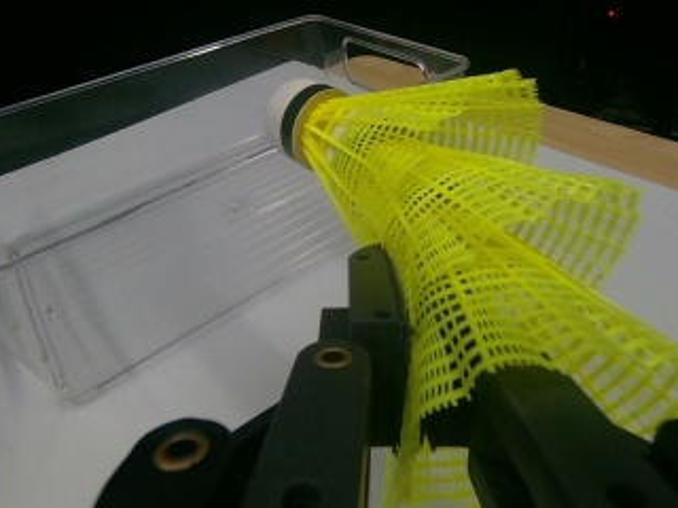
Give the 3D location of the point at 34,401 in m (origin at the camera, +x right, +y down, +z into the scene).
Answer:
(-0.137, 0.067, 0.213)

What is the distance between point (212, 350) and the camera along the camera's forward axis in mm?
222

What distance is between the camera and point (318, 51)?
36.2 cm

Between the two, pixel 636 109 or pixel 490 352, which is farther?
pixel 636 109

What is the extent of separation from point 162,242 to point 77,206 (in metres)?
0.084

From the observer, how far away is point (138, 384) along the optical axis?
0.213m

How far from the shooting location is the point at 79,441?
0.195m

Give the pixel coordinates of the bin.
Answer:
(111, 212)

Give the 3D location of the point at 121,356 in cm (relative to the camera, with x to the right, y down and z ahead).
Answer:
(-10.4, 4.9, 22.4)

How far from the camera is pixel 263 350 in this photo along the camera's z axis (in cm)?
21.9

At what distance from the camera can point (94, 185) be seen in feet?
1.074

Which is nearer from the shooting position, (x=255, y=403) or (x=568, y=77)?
(x=255, y=403)

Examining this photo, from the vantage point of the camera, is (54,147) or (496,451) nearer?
(496,451)

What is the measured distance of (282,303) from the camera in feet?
0.785

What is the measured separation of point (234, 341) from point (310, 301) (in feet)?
0.139

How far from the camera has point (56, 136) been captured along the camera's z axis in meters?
0.286

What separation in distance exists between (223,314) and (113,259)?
0.296 feet

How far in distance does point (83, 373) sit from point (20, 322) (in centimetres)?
5.2
